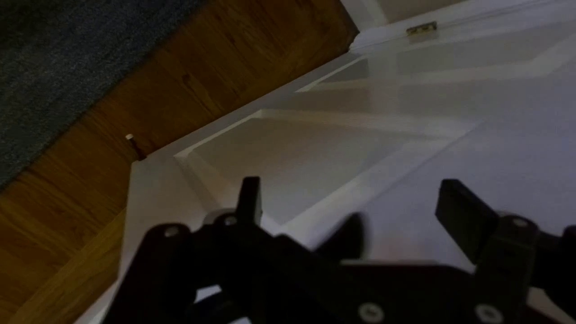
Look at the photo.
(1) Which is at less depth: the spot at (293, 36) or the spot at (66, 155)? Return JSON.
Solution: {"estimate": "spot at (66, 155)"}
(2) What's the range from the camera to the small doorstop near (135, 146) in cm? Return JSON.
Solution: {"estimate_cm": 94.4}
(3) At what distance from the camera does the spot at (197, 100) appear in cm? Return JSON.
Solution: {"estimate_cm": 100.4}
(4) In this picture, how far from the camera is the spot at (114, 82) in cm? Return JSON.
Solution: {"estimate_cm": 89.9}
(5) Work out how far the spot at (2, 99) is from the camera's viewpoint. I need it in cm. Return JSON.
Solution: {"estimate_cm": 80.2}
(6) what is distance of the spot at (158, 24) to the camera
I need it in cm. Return JSON.
Solution: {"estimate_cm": 92.2}
